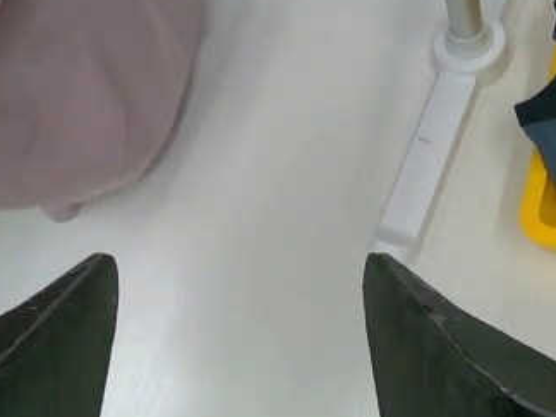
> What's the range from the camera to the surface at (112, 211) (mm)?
around 590 mm
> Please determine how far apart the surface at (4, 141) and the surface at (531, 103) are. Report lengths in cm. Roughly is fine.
around 35 cm
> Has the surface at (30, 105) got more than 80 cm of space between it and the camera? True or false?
false
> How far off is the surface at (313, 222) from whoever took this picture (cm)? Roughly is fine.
around 53 cm
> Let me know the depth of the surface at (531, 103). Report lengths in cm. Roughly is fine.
around 44 cm
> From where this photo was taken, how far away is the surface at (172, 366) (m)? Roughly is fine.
around 0.52 m
